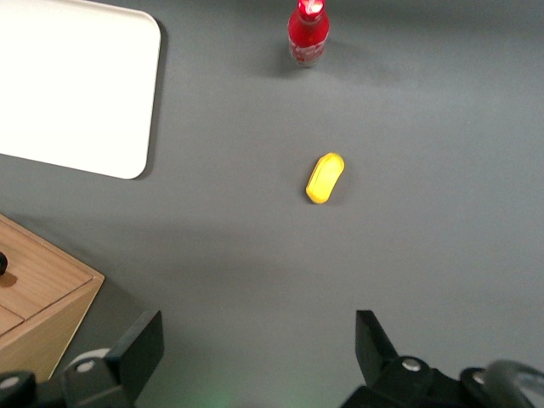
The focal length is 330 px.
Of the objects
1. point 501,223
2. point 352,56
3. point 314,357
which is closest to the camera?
point 352,56

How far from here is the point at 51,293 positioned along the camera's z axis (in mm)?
498

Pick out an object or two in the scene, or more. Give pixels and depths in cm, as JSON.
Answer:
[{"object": "bottle", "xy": [308, 32], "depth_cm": 37.4}]

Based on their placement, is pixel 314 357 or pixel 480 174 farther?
pixel 314 357

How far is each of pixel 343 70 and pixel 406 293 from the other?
1.296 ft

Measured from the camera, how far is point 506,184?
53.3 cm

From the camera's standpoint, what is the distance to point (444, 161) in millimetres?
531

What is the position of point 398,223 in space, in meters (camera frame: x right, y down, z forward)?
(0.207, 0.032, 0.554)

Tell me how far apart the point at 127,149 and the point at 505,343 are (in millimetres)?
752

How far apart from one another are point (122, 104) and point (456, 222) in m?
0.590

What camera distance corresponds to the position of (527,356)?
59.0cm

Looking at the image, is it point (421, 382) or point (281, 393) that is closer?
point (421, 382)

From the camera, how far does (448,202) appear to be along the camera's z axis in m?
0.543

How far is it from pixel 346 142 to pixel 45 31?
1.701 ft

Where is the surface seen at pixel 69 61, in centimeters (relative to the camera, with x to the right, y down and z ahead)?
(-33.8, -23.4, 53.1)

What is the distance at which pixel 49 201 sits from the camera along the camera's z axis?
57.9 centimetres

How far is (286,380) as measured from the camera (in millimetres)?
622

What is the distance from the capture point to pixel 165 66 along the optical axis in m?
0.525
